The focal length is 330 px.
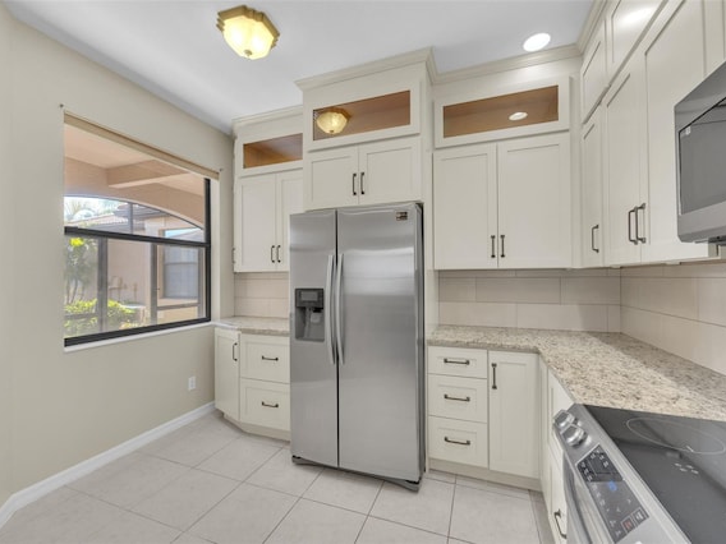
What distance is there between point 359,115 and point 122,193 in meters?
1.88

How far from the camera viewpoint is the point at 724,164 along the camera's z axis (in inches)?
29.5

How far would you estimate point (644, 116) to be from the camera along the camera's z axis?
1.23 metres

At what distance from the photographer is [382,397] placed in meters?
1.98

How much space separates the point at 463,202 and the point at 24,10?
271 cm

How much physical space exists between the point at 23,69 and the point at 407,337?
2651 millimetres

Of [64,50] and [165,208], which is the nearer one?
[64,50]

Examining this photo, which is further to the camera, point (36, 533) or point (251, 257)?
point (251, 257)

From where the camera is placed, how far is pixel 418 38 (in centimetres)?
196

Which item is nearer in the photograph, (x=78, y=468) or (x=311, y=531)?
(x=311, y=531)

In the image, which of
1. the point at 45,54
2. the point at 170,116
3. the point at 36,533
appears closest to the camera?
the point at 36,533

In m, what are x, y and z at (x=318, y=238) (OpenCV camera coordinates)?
(-0.28, -0.22, 2.14)

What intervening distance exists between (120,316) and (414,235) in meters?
2.25

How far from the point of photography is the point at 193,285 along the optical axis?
10.2 feet

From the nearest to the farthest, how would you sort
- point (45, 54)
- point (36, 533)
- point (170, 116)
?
point (36, 533) → point (45, 54) → point (170, 116)

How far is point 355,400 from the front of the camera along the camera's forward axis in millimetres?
2029

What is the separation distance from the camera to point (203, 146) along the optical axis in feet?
9.96

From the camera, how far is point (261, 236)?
302cm

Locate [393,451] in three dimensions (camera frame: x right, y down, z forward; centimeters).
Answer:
(18, 106, 195)

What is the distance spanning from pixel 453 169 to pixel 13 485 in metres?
3.16

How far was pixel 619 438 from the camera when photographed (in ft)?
2.76

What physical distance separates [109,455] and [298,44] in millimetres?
2953

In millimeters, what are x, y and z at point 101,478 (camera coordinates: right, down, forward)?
(-1630, 1289, 2069)
